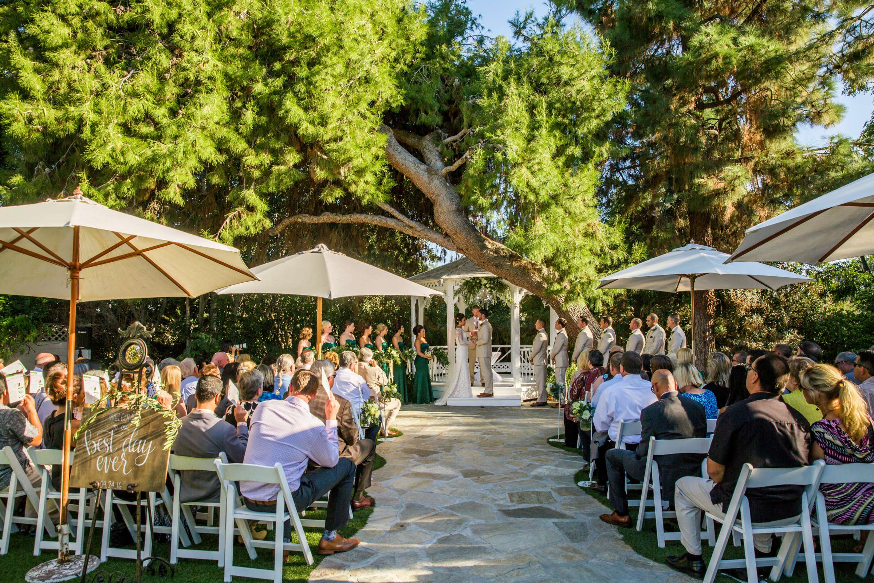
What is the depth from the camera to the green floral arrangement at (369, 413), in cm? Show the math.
Edge pixels: (368, 400), (368, 427)
Real span across the view ~ 29.5 cm
Span in pixels = 427 - 400 = 27 px
Focal length ~ 590 px
Depth = focal length * real span / span in pixels = 590 * 29.5 / 27 = 644.6 cm
